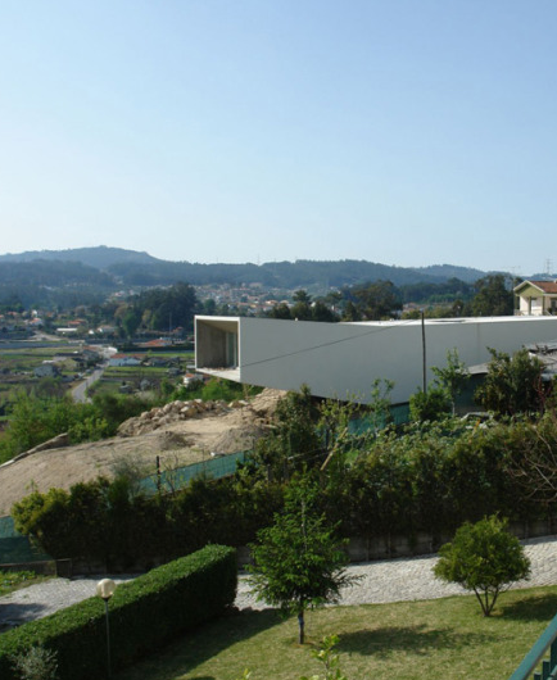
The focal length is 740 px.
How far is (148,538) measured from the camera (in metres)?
15.7

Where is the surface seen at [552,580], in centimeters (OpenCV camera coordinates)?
(450, 395, 1197)

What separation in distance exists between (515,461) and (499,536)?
5439 mm

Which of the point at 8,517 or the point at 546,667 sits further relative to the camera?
the point at 8,517

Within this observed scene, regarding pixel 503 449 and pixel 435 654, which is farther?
pixel 503 449

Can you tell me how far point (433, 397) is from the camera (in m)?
24.6

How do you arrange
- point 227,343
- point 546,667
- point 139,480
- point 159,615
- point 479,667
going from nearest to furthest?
1. point 546,667
2. point 479,667
3. point 159,615
4. point 139,480
5. point 227,343

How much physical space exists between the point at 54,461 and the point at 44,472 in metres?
0.84

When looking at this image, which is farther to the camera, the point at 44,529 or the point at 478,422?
the point at 478,422

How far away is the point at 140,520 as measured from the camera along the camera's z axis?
1572 cm

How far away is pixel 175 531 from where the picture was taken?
51.6 feet

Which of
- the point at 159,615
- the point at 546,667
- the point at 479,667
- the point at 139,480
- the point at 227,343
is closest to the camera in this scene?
the point at 546,667

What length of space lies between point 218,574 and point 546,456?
7604 millimetres

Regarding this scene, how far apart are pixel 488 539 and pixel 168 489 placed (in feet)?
30.7

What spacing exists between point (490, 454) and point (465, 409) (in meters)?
12.7

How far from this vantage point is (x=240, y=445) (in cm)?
2350

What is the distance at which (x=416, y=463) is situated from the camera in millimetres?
15689

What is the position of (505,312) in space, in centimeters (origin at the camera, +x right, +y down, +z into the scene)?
(2253, -273, 7321)

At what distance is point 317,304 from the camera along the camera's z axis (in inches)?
2817

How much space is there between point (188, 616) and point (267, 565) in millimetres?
2375

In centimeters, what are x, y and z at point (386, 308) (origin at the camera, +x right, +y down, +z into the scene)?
(1120, -323, 7608)

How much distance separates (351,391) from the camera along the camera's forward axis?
2868cm

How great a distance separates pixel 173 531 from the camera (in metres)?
15.7
